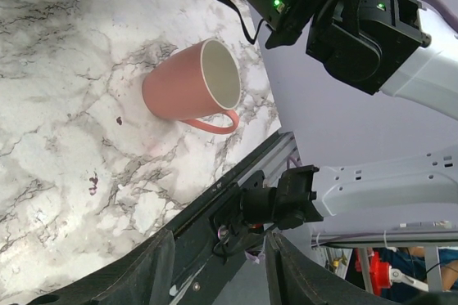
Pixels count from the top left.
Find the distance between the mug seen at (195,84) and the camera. 348 mm
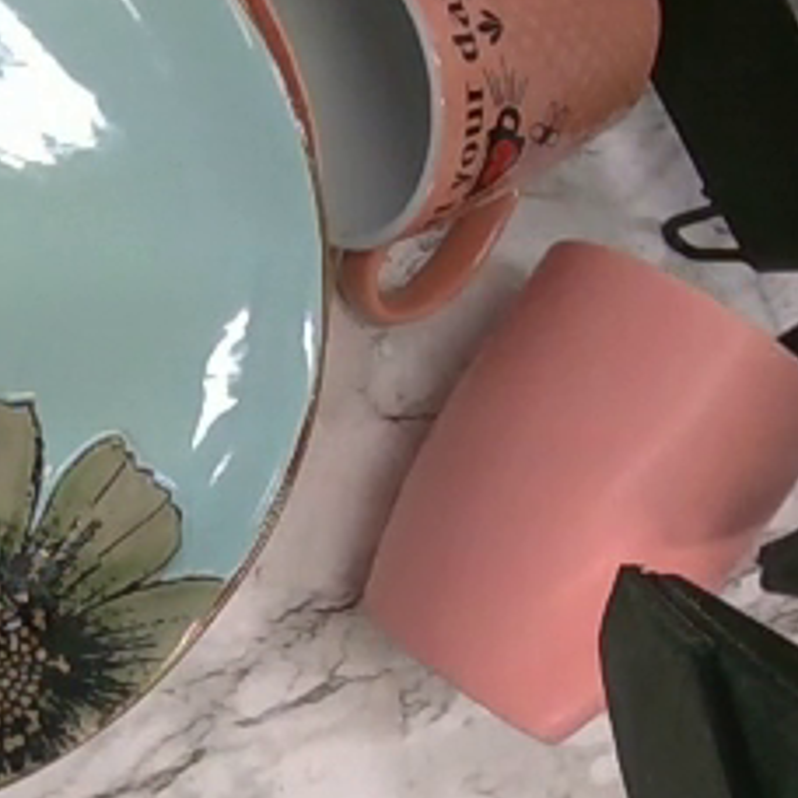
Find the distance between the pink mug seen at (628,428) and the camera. 299 mm
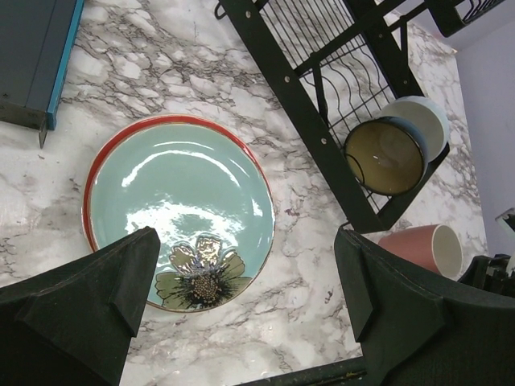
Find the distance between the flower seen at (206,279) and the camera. 334 mm
